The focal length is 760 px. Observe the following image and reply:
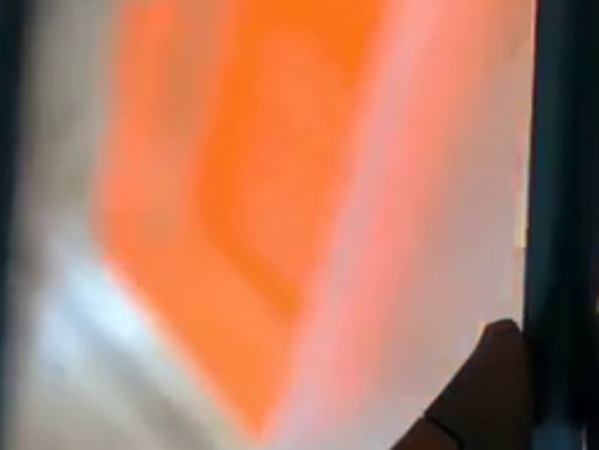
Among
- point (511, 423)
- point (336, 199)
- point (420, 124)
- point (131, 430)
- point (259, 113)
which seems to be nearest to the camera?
point (511, 423)

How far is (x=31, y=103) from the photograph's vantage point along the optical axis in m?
0.497

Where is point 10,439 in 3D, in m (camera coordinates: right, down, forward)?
(-0.189, 0.145, 0.566)

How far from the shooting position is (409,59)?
212 millimetres

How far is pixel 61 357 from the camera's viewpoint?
18.74 inches

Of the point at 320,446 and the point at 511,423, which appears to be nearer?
the point at 511,423

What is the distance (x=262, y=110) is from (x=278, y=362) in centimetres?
8.8

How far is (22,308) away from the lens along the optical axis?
532mm

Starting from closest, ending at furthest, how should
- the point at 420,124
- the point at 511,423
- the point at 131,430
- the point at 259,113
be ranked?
the point at 511,423 < the point at 420,124 < the point at 259,113 < the point at 131,430

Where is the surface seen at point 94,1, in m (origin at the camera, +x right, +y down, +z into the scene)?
(-0.100, -0.113, 0.414)

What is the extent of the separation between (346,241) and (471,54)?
0.065m

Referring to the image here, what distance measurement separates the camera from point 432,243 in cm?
20.9

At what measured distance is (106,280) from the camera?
1.364ft

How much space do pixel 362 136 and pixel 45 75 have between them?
0.307 m

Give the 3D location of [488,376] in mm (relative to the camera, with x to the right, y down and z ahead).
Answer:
(21, 17, 82)

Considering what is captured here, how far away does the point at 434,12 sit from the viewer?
0.204 meters

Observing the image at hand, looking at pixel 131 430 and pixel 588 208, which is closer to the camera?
pixel 588 208

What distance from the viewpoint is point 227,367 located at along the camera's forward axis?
268 mm

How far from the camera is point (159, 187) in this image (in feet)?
0.994

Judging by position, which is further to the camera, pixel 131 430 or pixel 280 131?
pixel 131 430

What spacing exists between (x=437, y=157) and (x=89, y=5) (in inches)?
10.76

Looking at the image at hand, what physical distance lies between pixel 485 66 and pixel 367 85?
0.152ft

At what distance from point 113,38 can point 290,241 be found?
184 millimetres
